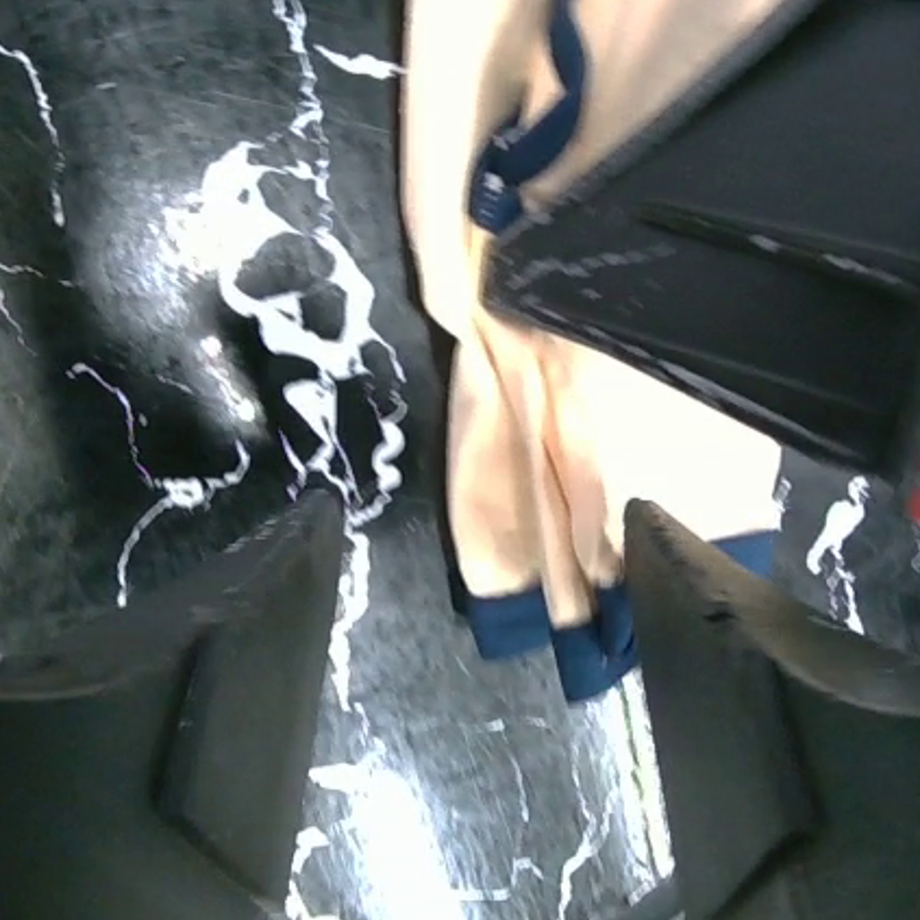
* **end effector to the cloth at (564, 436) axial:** 2.6cm
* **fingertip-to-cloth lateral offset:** 1.5cm to the right
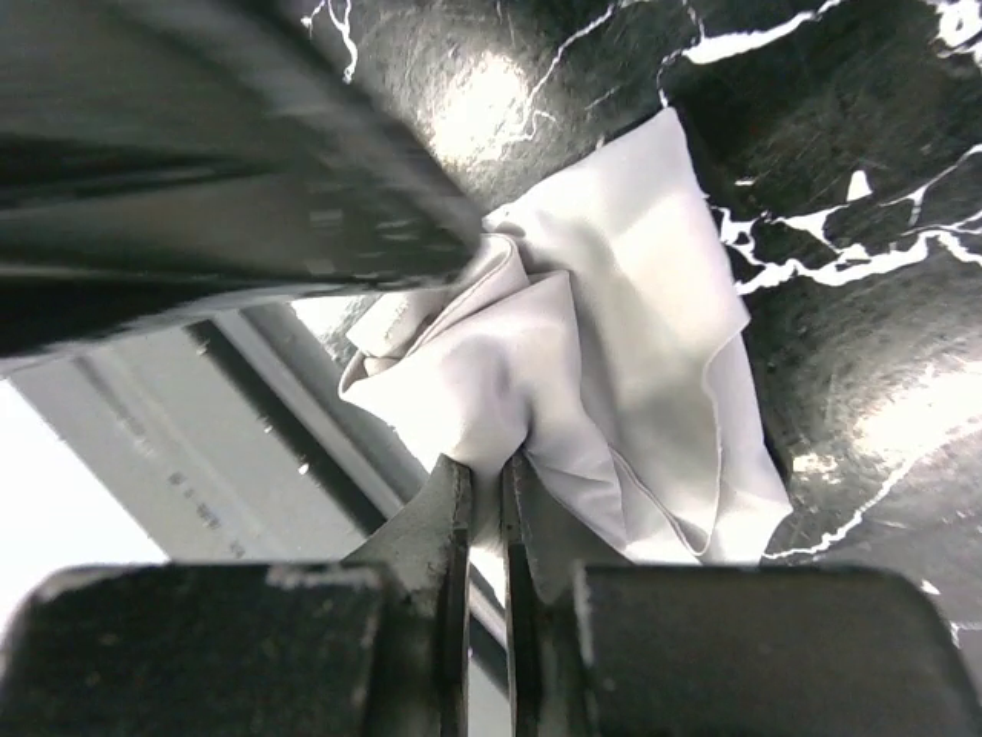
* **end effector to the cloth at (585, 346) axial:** 0.7cm
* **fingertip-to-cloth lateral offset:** 2.1cm to the right
